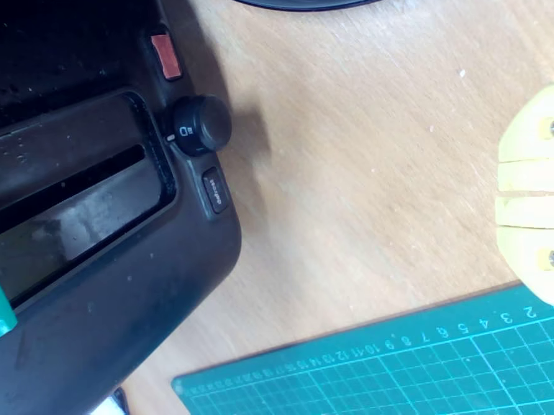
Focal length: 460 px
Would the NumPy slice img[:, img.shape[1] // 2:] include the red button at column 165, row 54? No
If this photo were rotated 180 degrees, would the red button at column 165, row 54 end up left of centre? No
